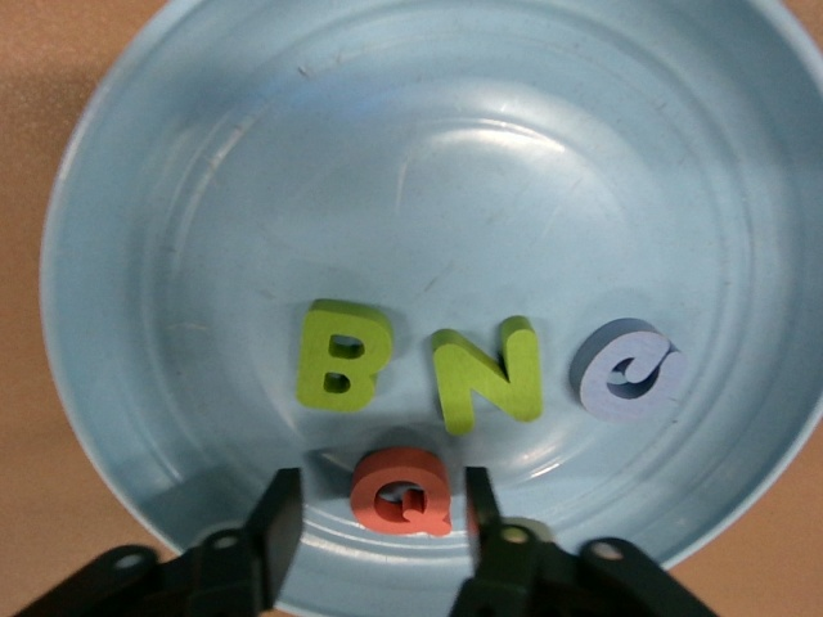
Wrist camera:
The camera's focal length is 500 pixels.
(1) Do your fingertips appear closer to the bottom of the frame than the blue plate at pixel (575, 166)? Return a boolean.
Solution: True.
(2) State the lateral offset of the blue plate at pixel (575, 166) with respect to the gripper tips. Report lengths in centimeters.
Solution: 5.1 cm right.
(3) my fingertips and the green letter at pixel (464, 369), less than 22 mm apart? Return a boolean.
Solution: False
